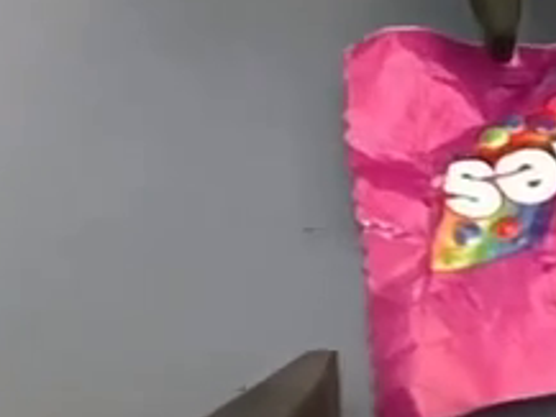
Q1. I need the actual distance from the spot at pixel [111, 262] to the spot at pixel [385, 65], not the on-screen one. In cm, please.
A1. 5.2 cm.

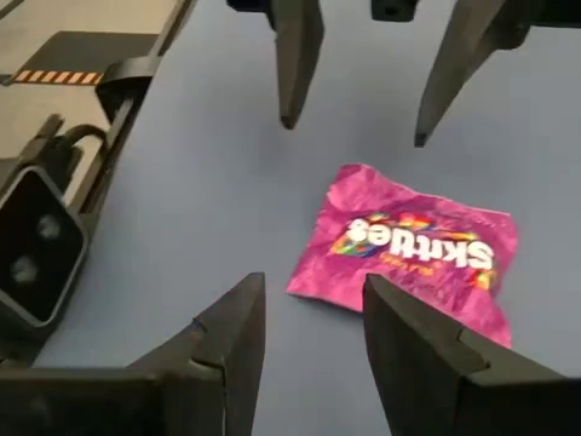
Q2. I need the actual distance from the spot at pixel [22, 280] to the spot at pixel [170, 282], not the on-screen one. In cm, please.
A2. 5.0 cm.

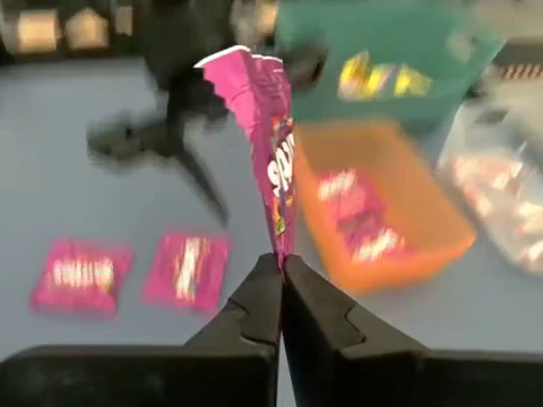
Q3. I need the actual distance from the spot at pixel [199, 100] to the spot at pixel [25, 107], not the on-screen one. In cm, please.
A3. 38.4 cm.

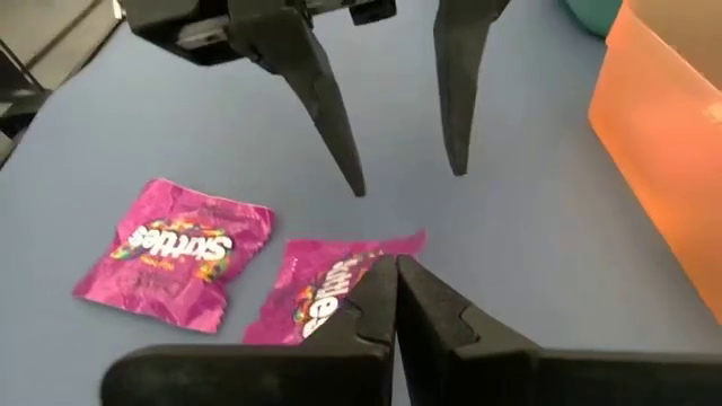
Q4. I need the actual distance from the spot at pixel [26, 237] to the spot at pixel [249, 120], not the on-screen one. In cm, please.
A4. 14.1 cm.

